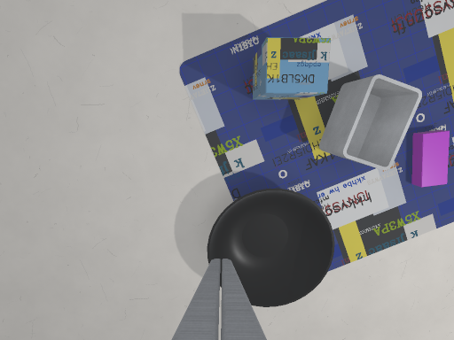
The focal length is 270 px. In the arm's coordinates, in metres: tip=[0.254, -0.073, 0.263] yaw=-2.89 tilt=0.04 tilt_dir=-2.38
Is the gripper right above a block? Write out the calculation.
Block: at (430, 158)
Spot straight below the gripper: (216, 166)
Offset right in the image ≈ 0.297 m
Offset up in the image ≈ 0.021 m
Image right, in the arm's axes = (cos(yaw), sin(yaw)) = (cos(-2.89), sin(-2.89)) = (-0.969, -0.249)
Image up, in the arm's axes = (-sin(yaw), cos(yaw)) = (0.249, -0.969)
Move = offset right × image right + offset up × image up = 0.297 × (-0.969, -0.249) + 0.021 × (0.249, -0.969) = (-0.283, -0.094) m
Target = tip + move = (0.254, -0.073) + (-0.283, -0.094) = (-0.029, -0.167) m
Distance to move = √((-0.283)² + (-0.094)²) = 0.298 m
Lined up (within 0.02 m)? 0.298 ≥ 0.02, so no
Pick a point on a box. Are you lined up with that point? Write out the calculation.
Box: at (291, 68)
Spot straight below the gripper: (216, 166)
Offset right in the image ≈ 0.072 m
Offset up in the image ≈ 0.119 m
Image right, in the arm's axes = (cos(yaw), sin(yaw)) = (cos(-2.89), sin(-2.89)) = (-0.969, -0.249)
Image up, in the arm's axes = (-sin(yaw), cos(yaw)) = (0.249, -0.969)
Move = offset right × image right + offset up × image up = 0.072 × (-0.969, -0.249) + 0.119 × (0.249, -0.969) = (-0.040, -0.133) m
Target = tip + move = (0.254, -0.073) + (-0.040, -0.133) = (0.214, -0.206) m
Distance to move = √((-0.040)² + (-0.133)²) = 0.139 m
Lined up (within 0.02 m)? 0.139 ≥ 0.02, so no
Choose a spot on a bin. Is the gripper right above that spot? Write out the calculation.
Bin: at (374, 122)
Spot straight below the gripper: (216, 166)
Offset right in the image ≈ 0.218 m
Offset up in the image ≈ 0.067 m
Image right, in the arm's axes = (cos(yaw), sin(yaw)) = (cos(-2.89), sin(-2.89)) = (-0.969, -0.249)
Image up, in the arm's axes = (-sin(yaw), cos(yaw)) = (0.249, -0.969)
Move = offset right × image right + offset up × image up = 0.218 × (-0.969, -0.249) + 0.067 × (0.249, -0.969) = (-0.195, -0.119) m
Target = tip + move = (0.254, -0.073) + (-0.195, -0.119) = (0.059, -0.192) m
Distance to move = √((-0.195)² + (-0.119)²) = 0.228 m
Lined up (within 0.02 m)? 0.228 ≥ 0.02, so no
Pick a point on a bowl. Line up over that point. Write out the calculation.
Bowl: at (274, 244)
Spot straight below the gripper: (216, 166)
Offset right in the image ≈ 0.089 m
Offset up in the image ≈ -0.118 m
Image right, in the arm's axes = (cos(yaw), sin(yaw)) = (cos(-2.89), sin(-2.89)) = (-0.969, -0.249)
Image up, in the arm's axes = (-sin(yaw), cos(yaw)) = (0.249, -0.969)
Move = offset right × image right + offset up × image up = 0.089 × (-0.969, -0.249) + (-0.118) × (0.249, -0.969) = (-0.116, 0.092) m
Target = tip + move = (0.254, -0.073) + (-0.116, 0.092) = (0.138, 0.019) m
Distance to move = √((-0.116)² + 0.092²) = 0.148 m
Lined up before moving (within 0.02 m)? 0.148 ≥ 0.02, so no
